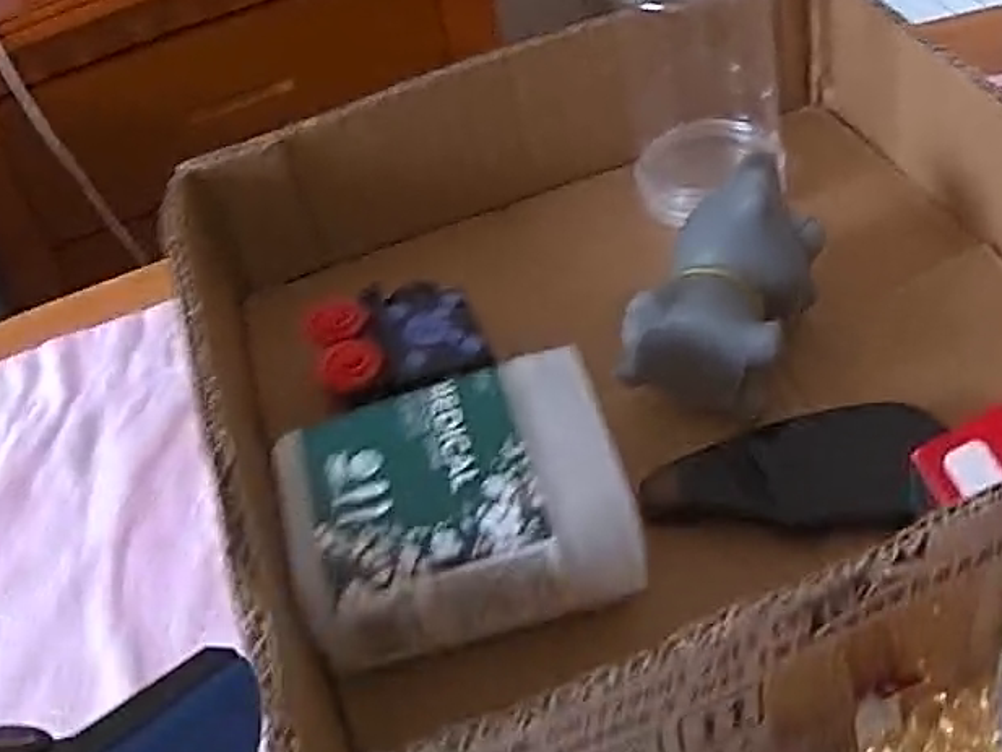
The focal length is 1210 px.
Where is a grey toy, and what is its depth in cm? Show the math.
Pixel: (697, 337)
Edges: (674, 399), (780, 176)
Span in pixels = sqrt((780 - 674)^2 + (399 - 176)^2) = 247 px
Real span ≈ 7.1 cm
Depth = focal length * real span / span in pixels = 1210 * 7.1 / 247 = 34.8 cm
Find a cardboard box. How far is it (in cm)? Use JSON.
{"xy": [986, 263], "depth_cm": 38.0}
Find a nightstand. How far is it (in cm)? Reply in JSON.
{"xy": [220, 0], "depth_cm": 84.5}
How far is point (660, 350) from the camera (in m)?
0.329
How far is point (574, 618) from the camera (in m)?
0.301
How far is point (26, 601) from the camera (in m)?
0.341
